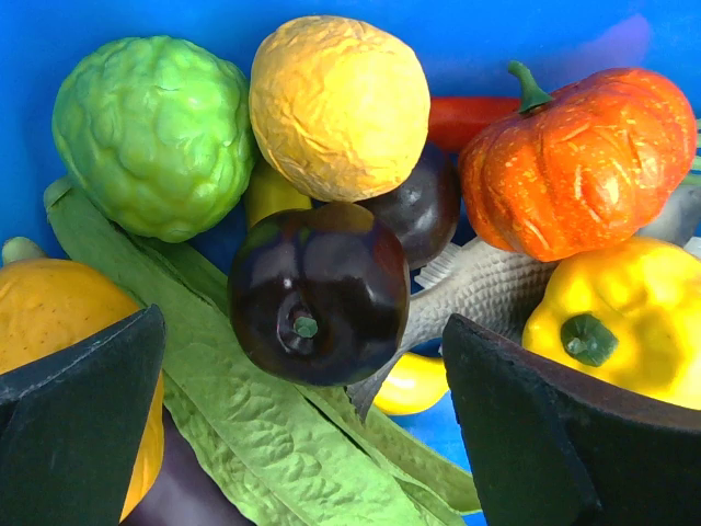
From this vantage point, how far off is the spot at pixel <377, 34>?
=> Approximately 14.6cm.
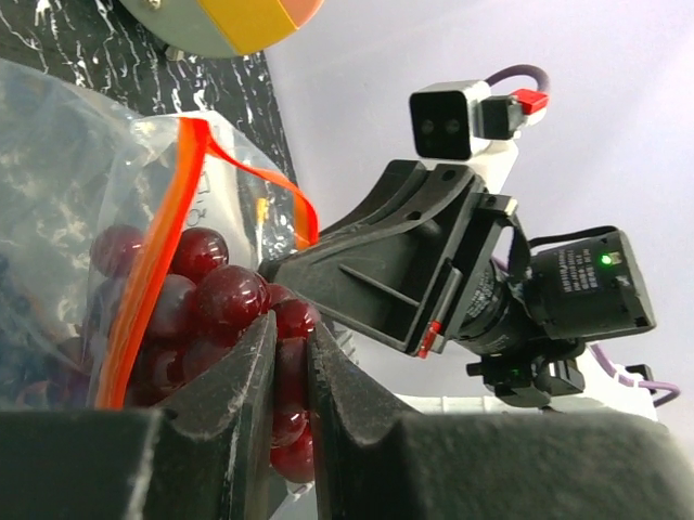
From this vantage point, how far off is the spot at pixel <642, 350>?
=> Approximately 75.9cm.
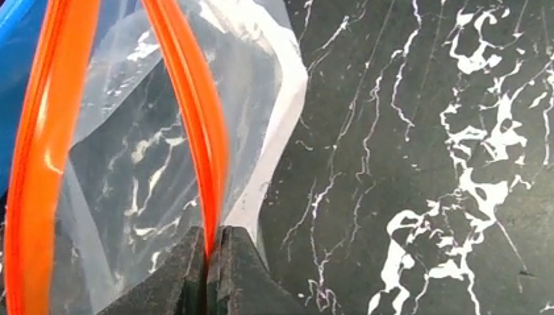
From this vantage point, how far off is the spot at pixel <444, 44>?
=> Approximately 37.1cm.
